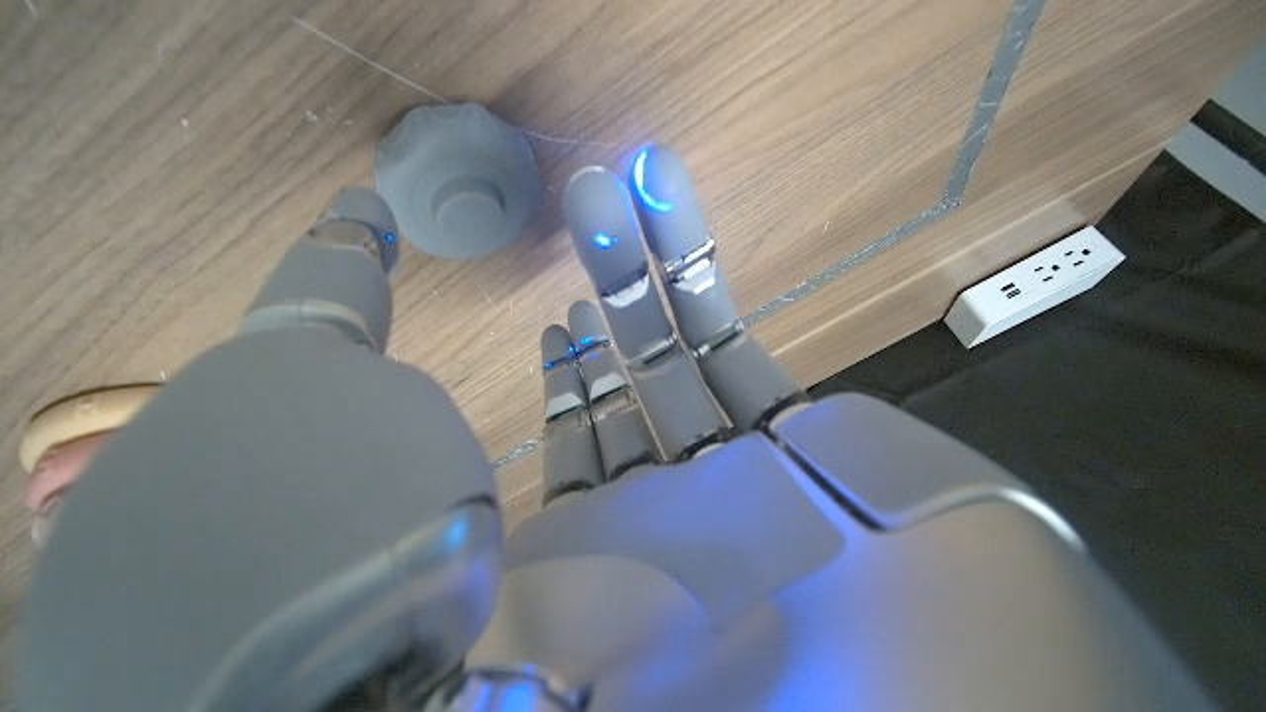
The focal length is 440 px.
Q: Which side of the grey disk, left or right in the camera view, faces away from the power strip?
A: Left
Q: With pixel x increasing to the right, is the power strip's x-coordinate minus the image centre's x positive or negative?
A: Positive
Q: After exchanging the positions of the power strip and the grey disk, would the camera see the grey disk as the more distant of the two?
A: Yes
